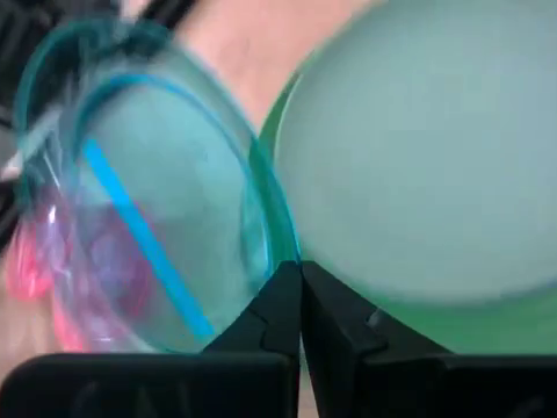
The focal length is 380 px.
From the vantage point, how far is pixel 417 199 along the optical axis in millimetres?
209

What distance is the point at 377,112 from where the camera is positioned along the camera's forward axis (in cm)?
24.7

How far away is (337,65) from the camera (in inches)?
10.22

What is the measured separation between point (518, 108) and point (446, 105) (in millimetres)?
37

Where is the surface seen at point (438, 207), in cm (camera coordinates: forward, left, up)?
(20.0, -8.3, 0.1)

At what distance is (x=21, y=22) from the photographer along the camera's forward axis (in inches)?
16.13

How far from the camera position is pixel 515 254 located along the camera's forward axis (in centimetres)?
16.8

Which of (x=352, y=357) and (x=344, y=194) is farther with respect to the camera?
(x=344, y=194)

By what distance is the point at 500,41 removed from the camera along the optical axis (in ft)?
0.679

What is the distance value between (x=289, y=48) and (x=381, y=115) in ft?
0.483

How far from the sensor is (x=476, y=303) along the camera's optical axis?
0.170 meters

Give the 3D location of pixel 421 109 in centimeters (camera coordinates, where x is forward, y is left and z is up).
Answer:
(22.9, -8.6, 5.9)

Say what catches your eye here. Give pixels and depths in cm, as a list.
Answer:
- pale mint plate [468,151]: 20.4 cm

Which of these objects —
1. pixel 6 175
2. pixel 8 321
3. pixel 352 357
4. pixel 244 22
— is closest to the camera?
pixel 352 357

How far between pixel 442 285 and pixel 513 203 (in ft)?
0.165

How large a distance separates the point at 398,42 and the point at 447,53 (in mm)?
31

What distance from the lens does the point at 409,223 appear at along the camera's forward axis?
0.667 feet

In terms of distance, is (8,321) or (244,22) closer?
(244,22)
